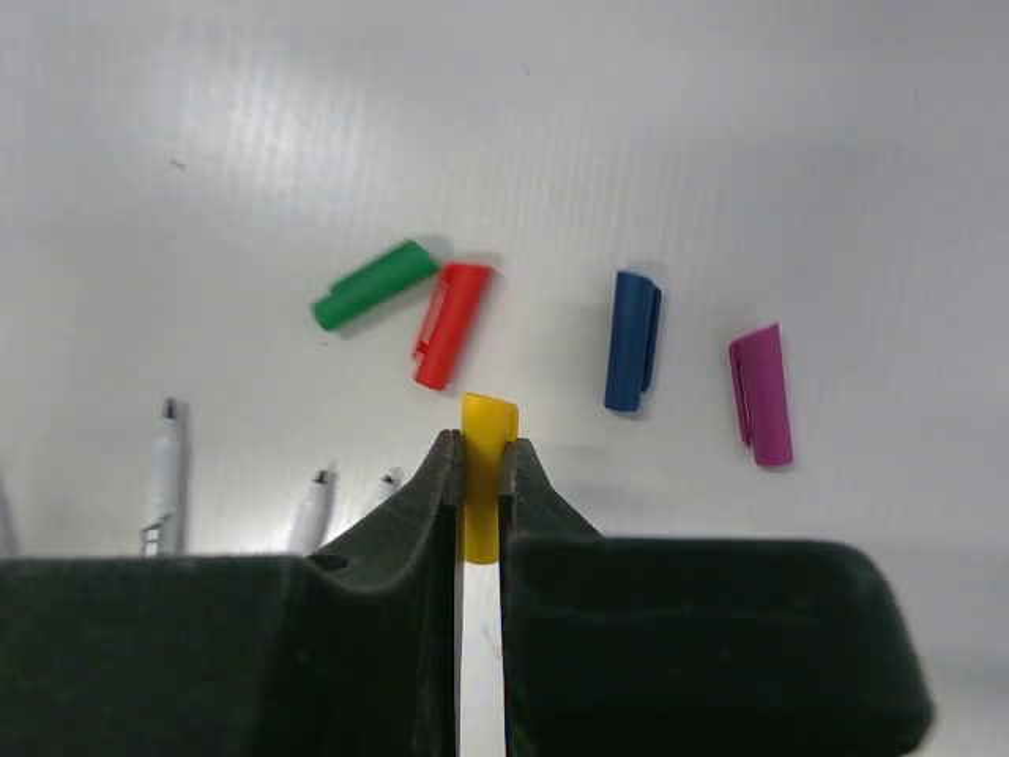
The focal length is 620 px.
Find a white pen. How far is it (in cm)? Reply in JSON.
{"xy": [160, 536], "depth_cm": 20.3}
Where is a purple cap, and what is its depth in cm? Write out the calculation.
Pixel: (754, 354)
Edges: (753, 332), (767, 466)
Size in pixels = √((767 - 753)² + (466 - 332)²) = 135 px
Actual size ≈ 4.0 cm
Depth = focal length × actual size / size in pixels = 620 × 4.0 / 135 = 18.4 cm
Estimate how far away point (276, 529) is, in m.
0.205
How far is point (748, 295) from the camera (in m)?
0.189
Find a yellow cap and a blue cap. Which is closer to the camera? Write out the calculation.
Yellow cap: at (489, 418), depth ≈ 14.2 cm
Blue cap: at (639, 298), depth ≈ 18.3 cm
Comparison: 14.2 < 18.3
Answer: yellow cap
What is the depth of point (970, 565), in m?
0.187
